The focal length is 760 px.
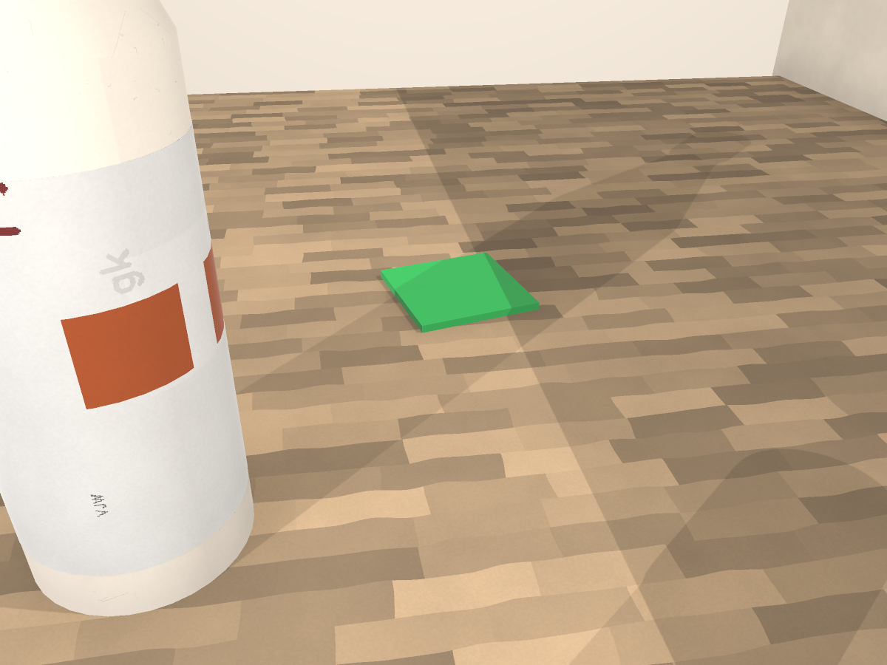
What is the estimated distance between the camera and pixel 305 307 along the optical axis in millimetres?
333

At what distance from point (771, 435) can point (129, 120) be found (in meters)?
0.220

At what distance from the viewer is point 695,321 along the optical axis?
32.6 centimetres

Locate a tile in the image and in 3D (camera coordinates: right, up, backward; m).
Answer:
[457,292], at (0.006, 0.018, -0.339)

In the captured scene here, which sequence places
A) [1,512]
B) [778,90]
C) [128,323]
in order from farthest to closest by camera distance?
[778,90] → [1,512] → [128,323]

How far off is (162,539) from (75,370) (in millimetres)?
53

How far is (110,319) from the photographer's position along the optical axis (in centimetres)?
15.5

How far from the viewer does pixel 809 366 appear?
29.6cm

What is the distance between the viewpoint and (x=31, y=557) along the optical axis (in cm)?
19.2

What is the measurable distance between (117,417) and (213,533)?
48 mm

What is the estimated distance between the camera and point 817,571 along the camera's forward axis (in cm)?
21.0

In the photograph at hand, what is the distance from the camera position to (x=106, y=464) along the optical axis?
0.559 ft

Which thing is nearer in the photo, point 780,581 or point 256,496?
point 780,581

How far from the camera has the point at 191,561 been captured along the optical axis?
0.196m

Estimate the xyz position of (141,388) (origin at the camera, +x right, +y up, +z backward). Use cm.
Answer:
(-6.6, -1.2, -16.6)

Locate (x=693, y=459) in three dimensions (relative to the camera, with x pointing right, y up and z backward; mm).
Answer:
(82, -41, -249)

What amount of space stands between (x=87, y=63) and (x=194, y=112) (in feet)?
1.622

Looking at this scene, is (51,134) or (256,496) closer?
(51,134)
